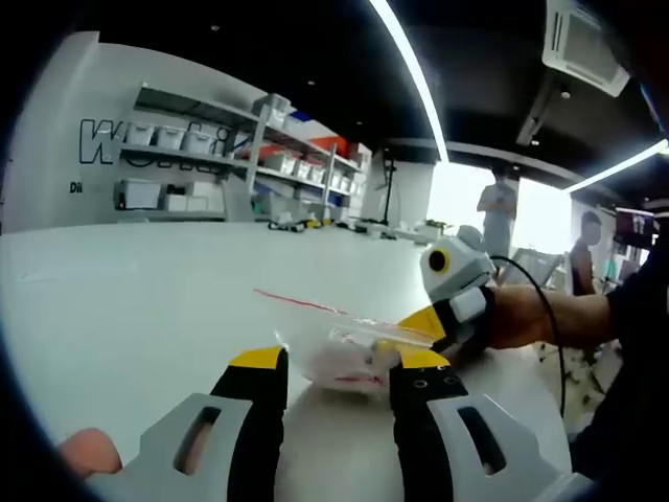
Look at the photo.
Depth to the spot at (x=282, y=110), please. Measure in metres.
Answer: 2.398
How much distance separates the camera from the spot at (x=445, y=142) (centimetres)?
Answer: 436.4
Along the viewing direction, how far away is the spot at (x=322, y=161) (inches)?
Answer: 153.5
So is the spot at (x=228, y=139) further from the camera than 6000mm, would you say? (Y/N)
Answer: N
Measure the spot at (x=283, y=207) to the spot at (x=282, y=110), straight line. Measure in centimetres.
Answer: 135.4
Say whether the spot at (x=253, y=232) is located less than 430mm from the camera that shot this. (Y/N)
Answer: N
